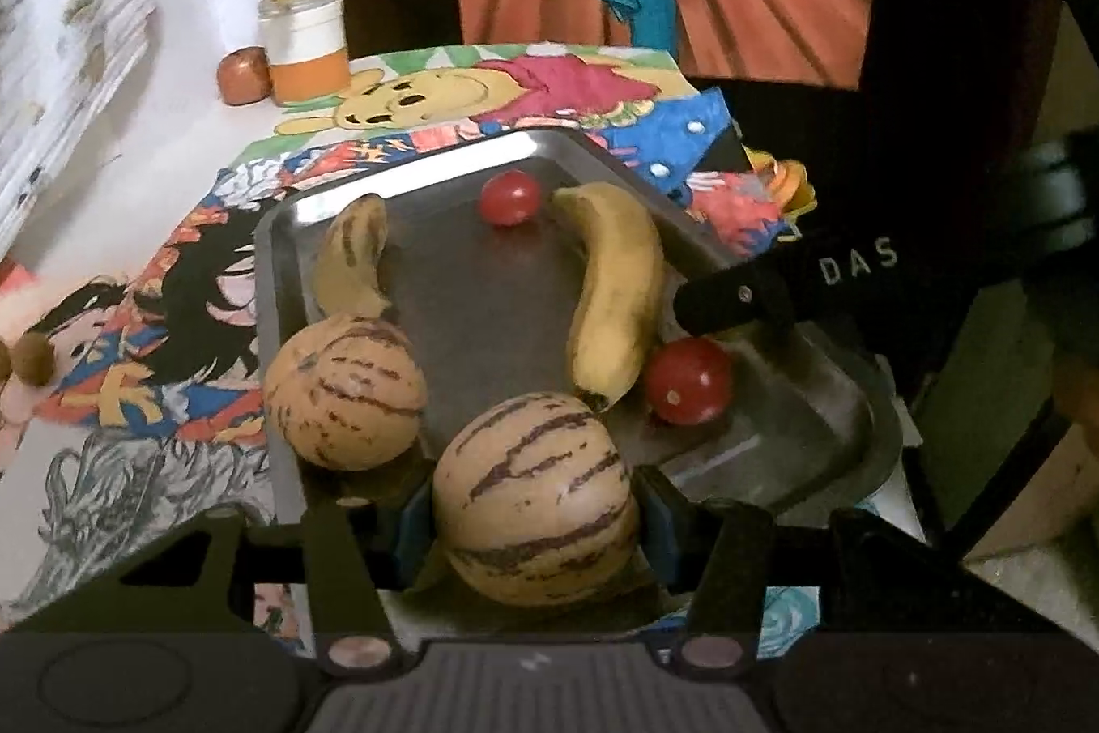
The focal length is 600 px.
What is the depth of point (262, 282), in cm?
26.9
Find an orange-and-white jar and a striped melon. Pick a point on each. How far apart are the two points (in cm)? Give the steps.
Orange-and-white jar: at (303, 36), depth ≈ 46.4 cm
Striped melon: at (537, 514), depth ≈ 12.1 cm
Offset in the image plane ≈ 36.8 cm
Depth offset = 46.4 - 12.1 = 34.3 cm
Total distance = √(offset in the image plane² + depth offset²) = √(36.8² + 34.3²) = 50.3 cm
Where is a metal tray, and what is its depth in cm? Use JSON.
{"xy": [807, 441], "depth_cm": 19.2}
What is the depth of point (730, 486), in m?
0.18
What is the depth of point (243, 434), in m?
0.21
